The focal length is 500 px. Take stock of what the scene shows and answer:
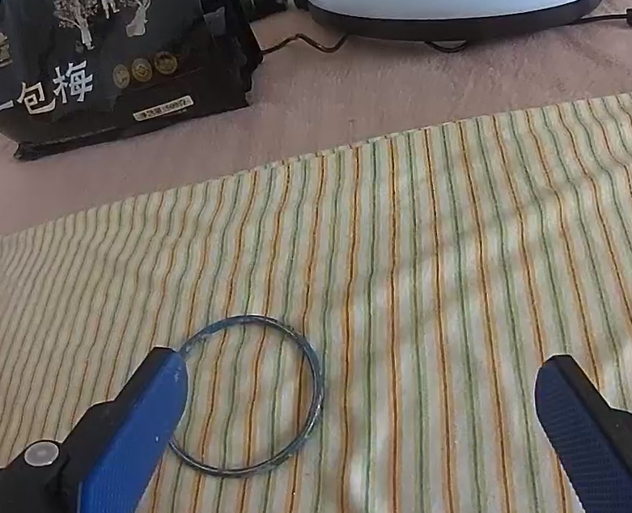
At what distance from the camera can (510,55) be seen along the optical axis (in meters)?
0.279

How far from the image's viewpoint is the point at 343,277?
8.29 inches

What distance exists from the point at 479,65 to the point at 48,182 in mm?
319

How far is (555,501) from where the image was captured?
0.439 ft

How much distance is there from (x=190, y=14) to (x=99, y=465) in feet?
0.879

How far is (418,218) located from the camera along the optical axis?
0.716 feet

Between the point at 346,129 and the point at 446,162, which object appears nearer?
the point at 446,162

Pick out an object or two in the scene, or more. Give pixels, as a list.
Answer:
- bangle [307,421]

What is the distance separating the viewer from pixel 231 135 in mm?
305

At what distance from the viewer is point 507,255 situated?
0.192m

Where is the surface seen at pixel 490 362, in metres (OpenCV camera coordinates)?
(0.062, 0.039, 0.170)

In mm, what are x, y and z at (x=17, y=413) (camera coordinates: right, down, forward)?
(-154, 83, 214)

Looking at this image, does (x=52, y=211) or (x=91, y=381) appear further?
(x=52, y=211)

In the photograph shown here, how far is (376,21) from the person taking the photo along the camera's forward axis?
298 millimetres

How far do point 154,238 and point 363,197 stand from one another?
0.376ft

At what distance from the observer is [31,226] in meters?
0.310

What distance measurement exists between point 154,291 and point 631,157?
0.240m

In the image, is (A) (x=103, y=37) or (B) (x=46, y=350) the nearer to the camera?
(B) (x=46, y=350)
